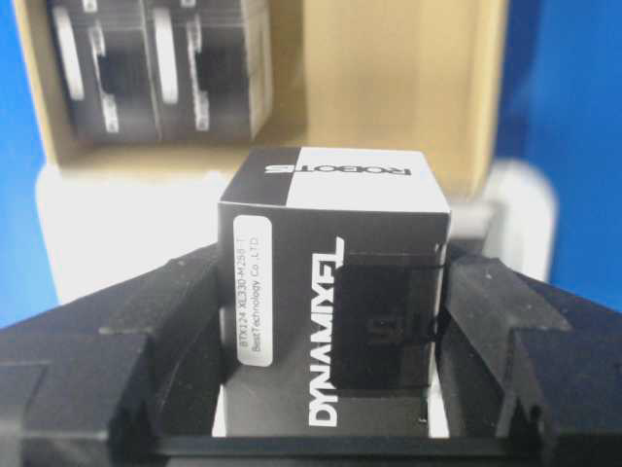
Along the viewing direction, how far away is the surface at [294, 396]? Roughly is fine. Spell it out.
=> one hundred forty millimetres
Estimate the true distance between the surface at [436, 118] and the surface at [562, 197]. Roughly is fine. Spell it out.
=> eighty-three millimetres
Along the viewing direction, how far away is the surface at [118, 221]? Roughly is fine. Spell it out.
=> four hundred one millimetres
